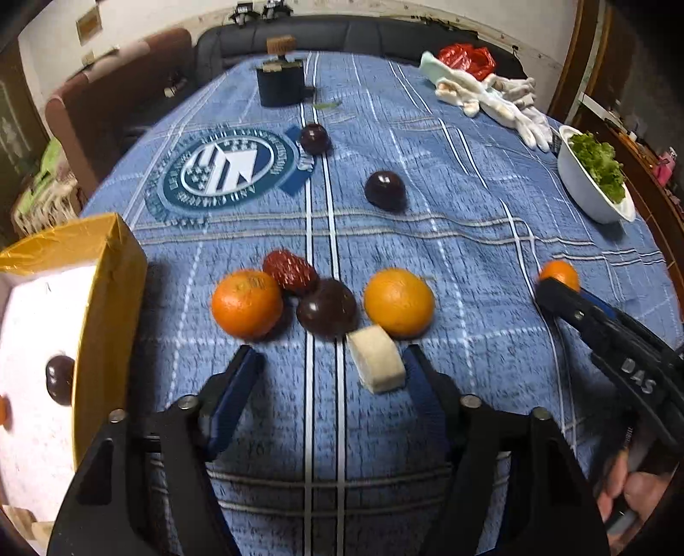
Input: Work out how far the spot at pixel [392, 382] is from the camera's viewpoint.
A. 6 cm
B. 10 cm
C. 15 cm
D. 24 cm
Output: B.
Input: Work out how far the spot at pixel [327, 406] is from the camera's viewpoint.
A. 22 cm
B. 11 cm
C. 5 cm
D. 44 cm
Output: B.
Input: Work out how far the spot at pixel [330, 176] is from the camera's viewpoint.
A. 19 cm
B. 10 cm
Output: A.
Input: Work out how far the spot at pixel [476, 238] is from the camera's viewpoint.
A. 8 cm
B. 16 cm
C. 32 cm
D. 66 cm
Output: B.
